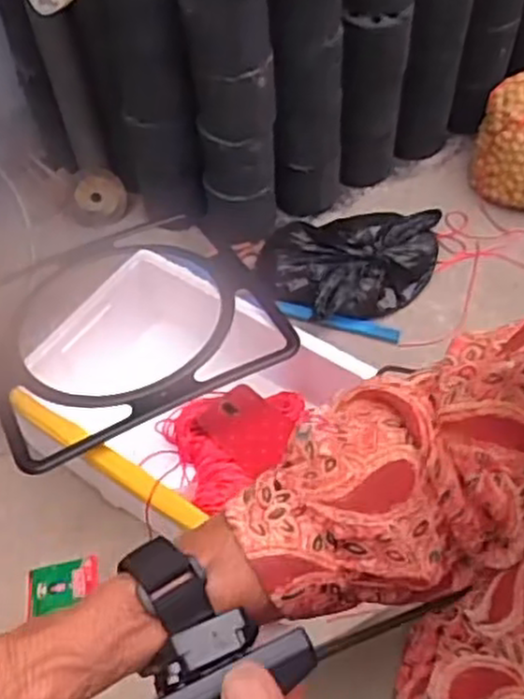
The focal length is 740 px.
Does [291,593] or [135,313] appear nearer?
[291,593]

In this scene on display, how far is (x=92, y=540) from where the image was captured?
0.879m

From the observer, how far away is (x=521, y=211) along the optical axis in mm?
1129

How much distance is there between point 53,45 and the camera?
3.304ft

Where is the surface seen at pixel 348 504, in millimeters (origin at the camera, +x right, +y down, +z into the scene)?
(38, 68, 323)

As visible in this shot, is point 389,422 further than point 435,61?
No

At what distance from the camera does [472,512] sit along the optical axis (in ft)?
1.091

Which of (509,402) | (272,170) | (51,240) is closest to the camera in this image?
(509,402)

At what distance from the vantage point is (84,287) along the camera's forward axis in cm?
96.3

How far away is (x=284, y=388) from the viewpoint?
0.918 m

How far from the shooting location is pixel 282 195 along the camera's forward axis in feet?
3.707

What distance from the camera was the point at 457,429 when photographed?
12.55 inches

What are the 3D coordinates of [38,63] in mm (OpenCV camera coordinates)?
(-311, -399, 1043)

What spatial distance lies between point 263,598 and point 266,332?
0.551 m

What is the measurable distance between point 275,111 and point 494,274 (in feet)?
1.293

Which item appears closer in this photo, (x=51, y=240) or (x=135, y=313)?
(x=135, y=313)

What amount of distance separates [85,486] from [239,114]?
502 mm

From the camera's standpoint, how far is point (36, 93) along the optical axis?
43.93 inches

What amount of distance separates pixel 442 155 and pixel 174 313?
22.64 inches

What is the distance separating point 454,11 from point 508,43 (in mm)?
152

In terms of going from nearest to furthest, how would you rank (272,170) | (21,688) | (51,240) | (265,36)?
(21,688) < (265,36) < (272,170) < (51,240)

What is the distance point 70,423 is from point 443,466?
1.828 feet

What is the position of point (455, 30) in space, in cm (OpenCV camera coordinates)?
(27.4, -45.2, 105.6)
